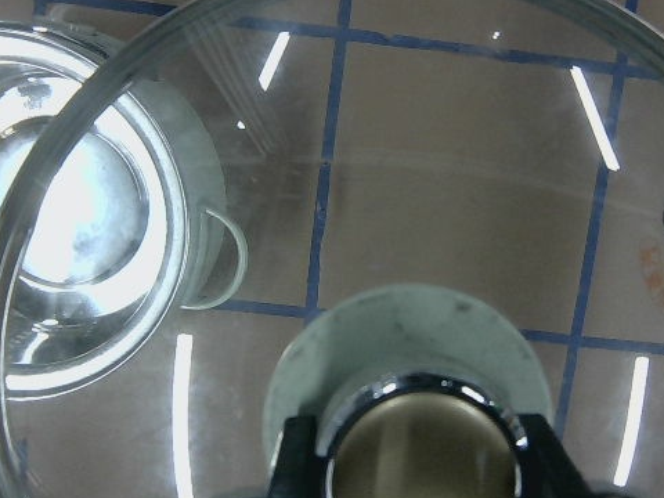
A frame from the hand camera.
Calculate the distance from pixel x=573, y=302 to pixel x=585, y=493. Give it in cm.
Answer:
~46.8 cm
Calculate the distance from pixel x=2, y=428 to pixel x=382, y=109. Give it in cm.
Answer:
~39.3 cm
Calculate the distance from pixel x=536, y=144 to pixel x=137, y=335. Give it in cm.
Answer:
~33.4 cm
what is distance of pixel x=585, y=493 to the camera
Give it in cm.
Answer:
I'd say 11.7 cm.
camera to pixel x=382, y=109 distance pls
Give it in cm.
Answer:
It's roughly 52.2 cm from the lens.
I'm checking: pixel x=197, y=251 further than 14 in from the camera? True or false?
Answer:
true
